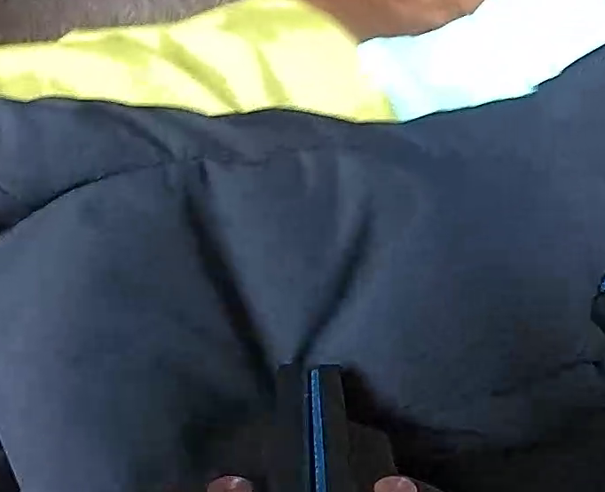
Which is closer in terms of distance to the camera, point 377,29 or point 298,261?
point 298,261

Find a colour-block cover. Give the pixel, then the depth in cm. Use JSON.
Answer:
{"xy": [202, 54], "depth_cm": 22.1}

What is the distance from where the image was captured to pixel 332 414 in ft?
0.33

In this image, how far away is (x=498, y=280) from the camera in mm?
157

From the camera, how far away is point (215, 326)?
0.394ft

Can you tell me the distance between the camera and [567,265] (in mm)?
176

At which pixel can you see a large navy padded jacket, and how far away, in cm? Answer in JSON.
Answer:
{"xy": [291, 214], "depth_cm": 13.9}

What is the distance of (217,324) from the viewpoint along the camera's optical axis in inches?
4.75

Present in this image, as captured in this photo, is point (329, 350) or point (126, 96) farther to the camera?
point (126, 96)

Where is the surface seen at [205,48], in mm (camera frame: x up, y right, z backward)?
(85, -42, -223)

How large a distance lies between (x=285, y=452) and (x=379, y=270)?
0.06 m

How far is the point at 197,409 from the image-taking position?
0.11 meters

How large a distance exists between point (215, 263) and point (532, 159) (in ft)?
0.45

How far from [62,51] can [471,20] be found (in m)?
0.21

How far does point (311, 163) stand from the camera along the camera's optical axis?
0.15 metres

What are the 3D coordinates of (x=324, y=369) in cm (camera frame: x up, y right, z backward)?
(-2.7, 0.5, -11.7)

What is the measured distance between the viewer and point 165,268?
0.12m

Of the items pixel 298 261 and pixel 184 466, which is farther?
pixel 298 261

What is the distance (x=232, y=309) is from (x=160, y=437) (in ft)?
0.12
